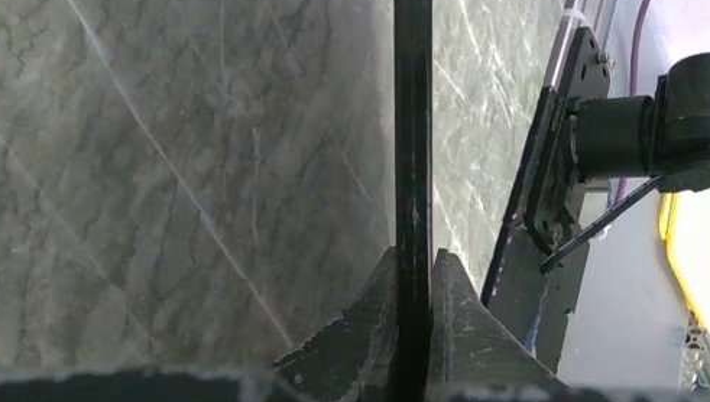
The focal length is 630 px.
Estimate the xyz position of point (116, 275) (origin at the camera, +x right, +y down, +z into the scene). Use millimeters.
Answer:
(-76, 24, 218)

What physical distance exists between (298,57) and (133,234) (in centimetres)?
10.4

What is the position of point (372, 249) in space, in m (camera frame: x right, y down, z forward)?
(0.010, 0.024, 0.312)

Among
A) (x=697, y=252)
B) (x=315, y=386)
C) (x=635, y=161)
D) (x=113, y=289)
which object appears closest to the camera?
(x=315, y=386)

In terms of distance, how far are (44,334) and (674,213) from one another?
0.686 metres

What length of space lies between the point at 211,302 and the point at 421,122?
17.0 centimetres

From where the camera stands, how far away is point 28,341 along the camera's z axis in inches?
7.84

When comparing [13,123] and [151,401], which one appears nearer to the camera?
[151,401]

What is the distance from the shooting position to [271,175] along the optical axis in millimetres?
265

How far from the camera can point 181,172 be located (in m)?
0.236

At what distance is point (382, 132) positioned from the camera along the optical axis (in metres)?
0.319

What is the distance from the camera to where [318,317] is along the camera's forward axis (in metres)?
0.285

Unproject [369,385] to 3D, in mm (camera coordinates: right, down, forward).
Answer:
(2, 21, 73)

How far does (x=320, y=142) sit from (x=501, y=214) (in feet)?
0.556

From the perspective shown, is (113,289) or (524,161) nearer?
(113,289)

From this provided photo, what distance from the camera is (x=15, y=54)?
19.7 centimetres

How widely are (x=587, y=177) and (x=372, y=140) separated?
236 millimetres

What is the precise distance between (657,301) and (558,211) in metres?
0.325

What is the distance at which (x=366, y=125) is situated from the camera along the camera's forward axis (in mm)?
310

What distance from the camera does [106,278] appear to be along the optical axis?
21.6 cm

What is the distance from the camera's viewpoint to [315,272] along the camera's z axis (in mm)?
284

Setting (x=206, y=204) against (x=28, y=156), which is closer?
(x=28, y=156)

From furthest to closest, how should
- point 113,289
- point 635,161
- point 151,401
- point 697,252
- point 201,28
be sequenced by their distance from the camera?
point 697,252 → point 635,161 → point 201,28 → point 113,289 → point 151,401
